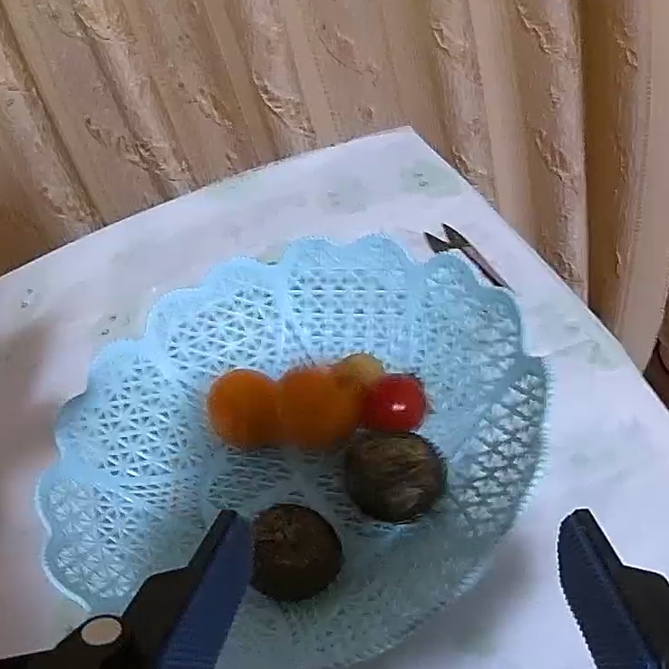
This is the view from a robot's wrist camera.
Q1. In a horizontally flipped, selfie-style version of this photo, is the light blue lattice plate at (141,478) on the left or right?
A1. right

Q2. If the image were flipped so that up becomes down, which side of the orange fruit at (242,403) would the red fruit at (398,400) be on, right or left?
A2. right

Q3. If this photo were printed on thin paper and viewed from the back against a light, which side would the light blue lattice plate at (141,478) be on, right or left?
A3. right

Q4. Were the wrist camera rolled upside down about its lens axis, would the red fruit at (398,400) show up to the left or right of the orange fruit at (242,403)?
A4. left

